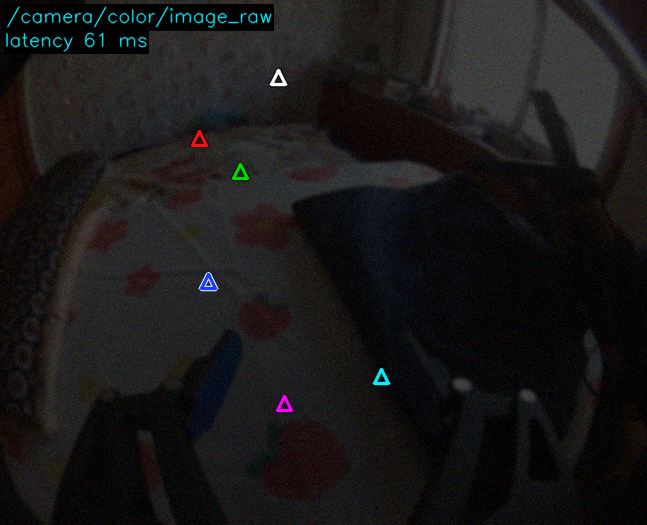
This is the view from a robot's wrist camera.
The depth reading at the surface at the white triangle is 1.496 meters.
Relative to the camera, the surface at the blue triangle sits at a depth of 0.175 meters.
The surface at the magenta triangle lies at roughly 0.126 meters from the camera.
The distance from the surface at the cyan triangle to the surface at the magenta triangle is 0.062 meters.
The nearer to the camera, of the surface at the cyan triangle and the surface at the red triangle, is the surface at the cyan triangle.
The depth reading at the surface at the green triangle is 0.828 meters.
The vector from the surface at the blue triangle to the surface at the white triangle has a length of 2.028 meters.
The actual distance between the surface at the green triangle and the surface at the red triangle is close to 0.483 meters.
